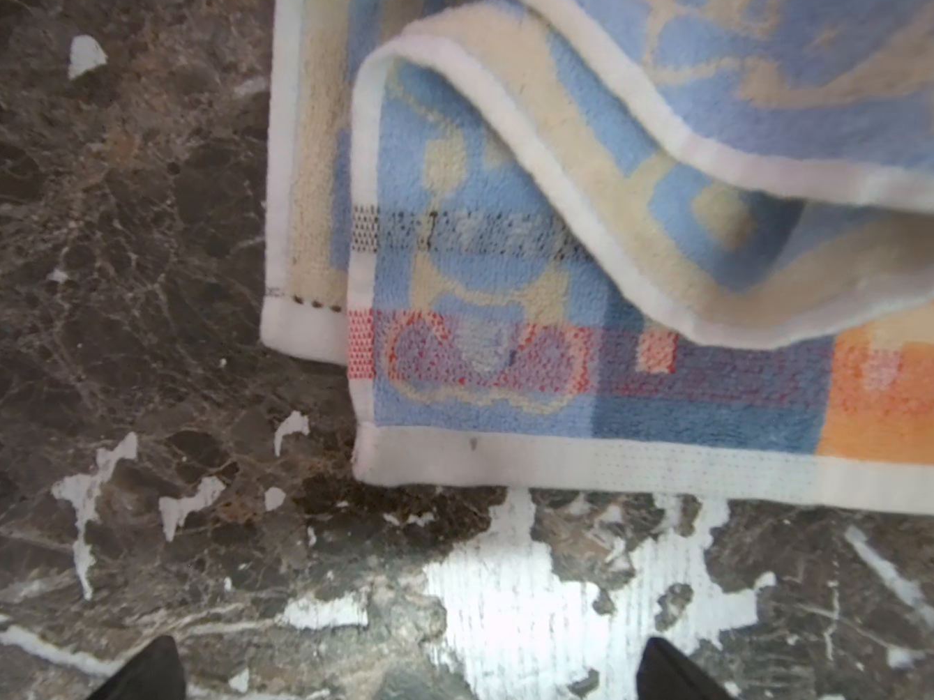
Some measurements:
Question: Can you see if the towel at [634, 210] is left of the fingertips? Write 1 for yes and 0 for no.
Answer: 0

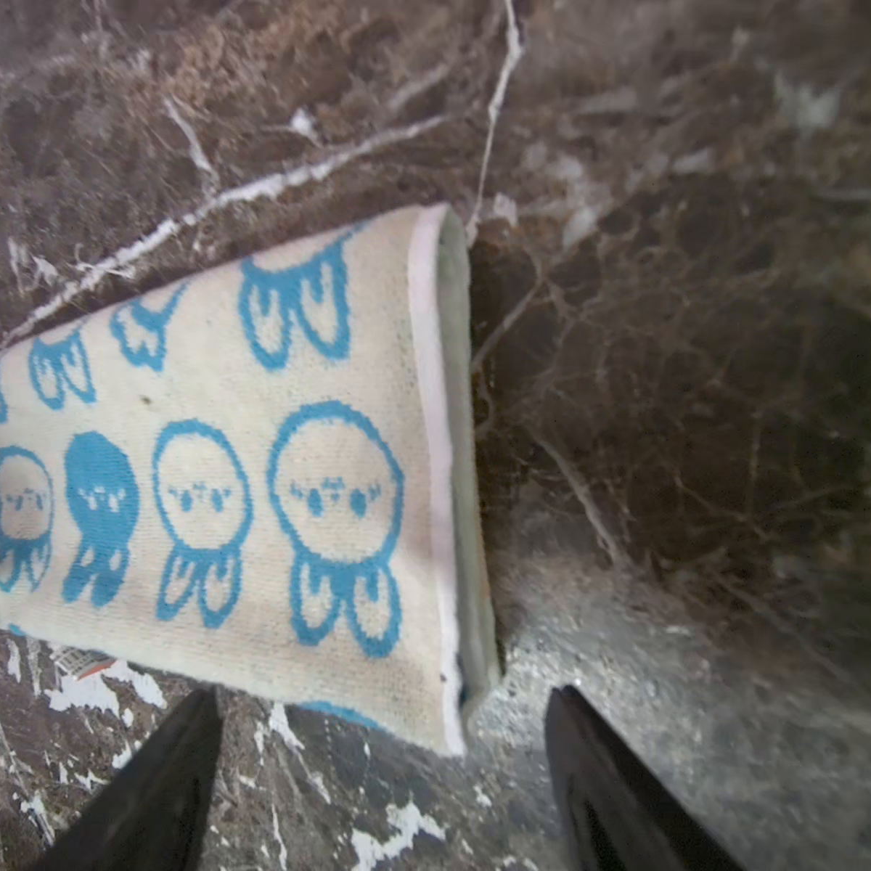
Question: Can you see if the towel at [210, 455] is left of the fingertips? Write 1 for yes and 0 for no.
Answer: 1

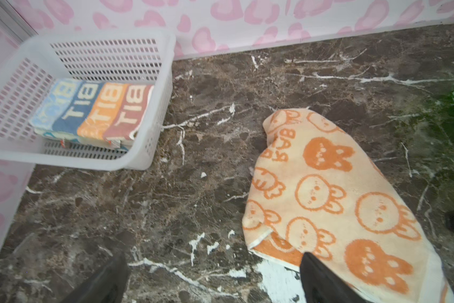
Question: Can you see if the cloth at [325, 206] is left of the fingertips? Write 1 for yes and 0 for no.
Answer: 0

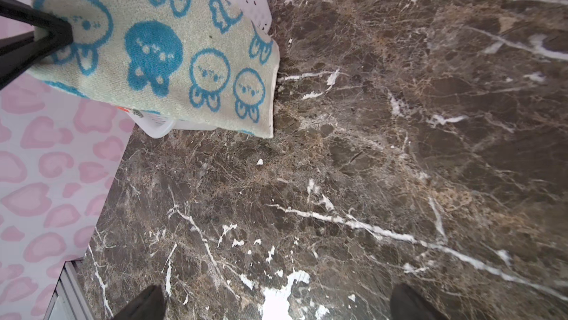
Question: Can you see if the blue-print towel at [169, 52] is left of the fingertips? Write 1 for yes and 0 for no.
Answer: 1

